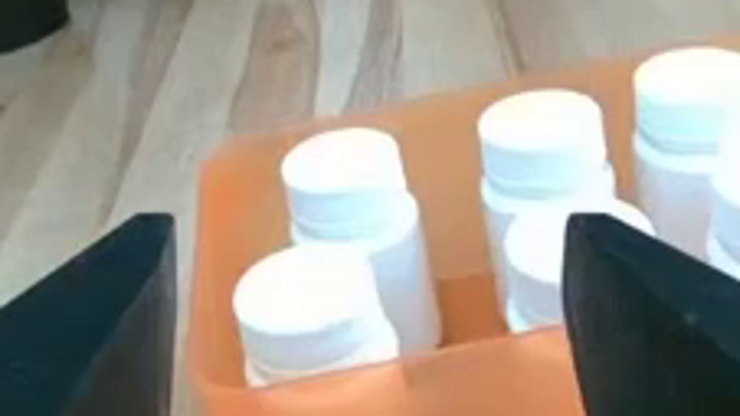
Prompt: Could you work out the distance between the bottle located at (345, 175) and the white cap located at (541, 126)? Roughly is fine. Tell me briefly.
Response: Roughly 5 cm in a straight line.

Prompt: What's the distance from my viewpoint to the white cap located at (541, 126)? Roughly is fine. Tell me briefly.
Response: 26 cm from the camera.

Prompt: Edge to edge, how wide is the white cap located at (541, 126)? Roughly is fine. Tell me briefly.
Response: Something like 3 cm.

